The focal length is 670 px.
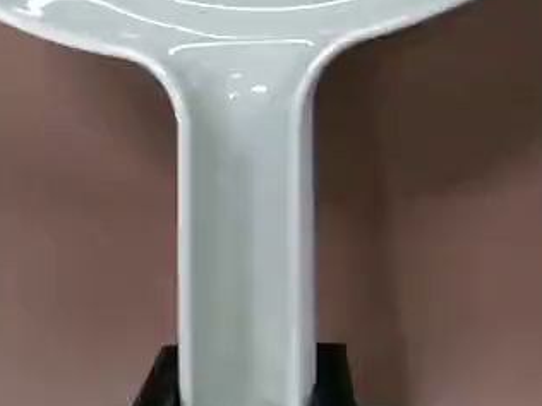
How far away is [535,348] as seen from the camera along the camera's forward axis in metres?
0.204

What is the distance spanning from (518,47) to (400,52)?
34mm

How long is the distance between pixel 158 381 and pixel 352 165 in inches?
3.78

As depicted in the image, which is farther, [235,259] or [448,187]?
[448,187]

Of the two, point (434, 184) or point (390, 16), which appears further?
point (434, 184)

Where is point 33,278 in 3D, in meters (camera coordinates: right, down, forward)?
(-0.083, 0.026, 0.239)

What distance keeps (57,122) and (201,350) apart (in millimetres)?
118

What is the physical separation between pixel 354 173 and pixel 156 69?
8.0 cm

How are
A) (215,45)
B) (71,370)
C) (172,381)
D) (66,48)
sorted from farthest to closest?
(71,370)
(66,48)
(215,45)
(172,381)

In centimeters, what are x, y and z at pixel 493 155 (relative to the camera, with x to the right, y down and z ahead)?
(6.6, -1.4, 19.4)

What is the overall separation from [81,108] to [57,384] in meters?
0.100

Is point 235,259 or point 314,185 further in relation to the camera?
point 314,185

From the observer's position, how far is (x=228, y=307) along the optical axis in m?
0.141

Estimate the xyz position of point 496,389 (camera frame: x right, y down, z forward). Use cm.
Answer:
(7.0, 5.8, 21.0)

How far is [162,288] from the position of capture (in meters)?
0.228

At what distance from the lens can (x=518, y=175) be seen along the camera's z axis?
19.4 centimetres

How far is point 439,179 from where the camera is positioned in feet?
0.654

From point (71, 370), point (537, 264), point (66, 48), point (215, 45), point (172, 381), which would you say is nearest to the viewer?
point (172, 381)

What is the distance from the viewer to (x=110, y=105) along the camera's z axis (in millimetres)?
218

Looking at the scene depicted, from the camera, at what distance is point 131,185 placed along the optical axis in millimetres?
223

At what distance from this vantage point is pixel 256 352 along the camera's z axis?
14.0 cm

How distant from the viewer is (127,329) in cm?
23.5
